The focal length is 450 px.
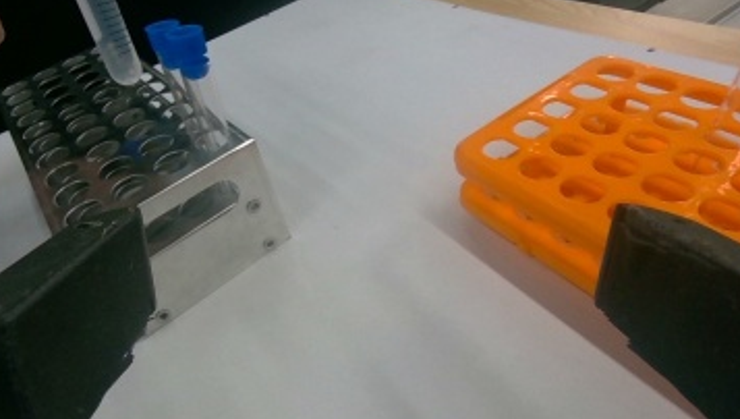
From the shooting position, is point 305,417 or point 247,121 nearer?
point 305,417

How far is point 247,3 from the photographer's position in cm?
74.7

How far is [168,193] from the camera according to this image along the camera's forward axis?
20.6cm

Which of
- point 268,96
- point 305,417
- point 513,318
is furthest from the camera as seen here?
point 268,96

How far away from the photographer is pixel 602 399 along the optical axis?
18.2cm

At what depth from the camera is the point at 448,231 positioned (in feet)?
0.853

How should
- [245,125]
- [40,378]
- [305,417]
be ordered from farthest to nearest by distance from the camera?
[245,125]
[305,417]
[40,378]

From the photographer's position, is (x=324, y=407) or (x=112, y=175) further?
(x=112, y=175)

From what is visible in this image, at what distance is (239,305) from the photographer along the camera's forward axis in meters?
0.241

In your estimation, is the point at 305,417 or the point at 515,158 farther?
the point at 515,158

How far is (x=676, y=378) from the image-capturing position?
0.072 meters

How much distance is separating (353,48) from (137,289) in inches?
16.27

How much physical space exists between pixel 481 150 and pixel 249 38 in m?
0.379

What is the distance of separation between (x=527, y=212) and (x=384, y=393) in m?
0.104

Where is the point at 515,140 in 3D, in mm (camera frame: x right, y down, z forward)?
(72, -35, 231)

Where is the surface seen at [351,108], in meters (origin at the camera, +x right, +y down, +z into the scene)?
(-0.016, -0.082, 0.371)

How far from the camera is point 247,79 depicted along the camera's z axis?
43.9cm

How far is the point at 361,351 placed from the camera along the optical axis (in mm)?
212

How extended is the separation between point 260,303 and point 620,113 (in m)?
0.209

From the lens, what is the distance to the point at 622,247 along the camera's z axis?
8.0 cm

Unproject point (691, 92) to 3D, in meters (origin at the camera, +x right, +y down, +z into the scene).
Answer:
(0.161, -0.059, 0.238)

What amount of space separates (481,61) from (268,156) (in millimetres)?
200

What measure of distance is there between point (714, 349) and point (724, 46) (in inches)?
16.92
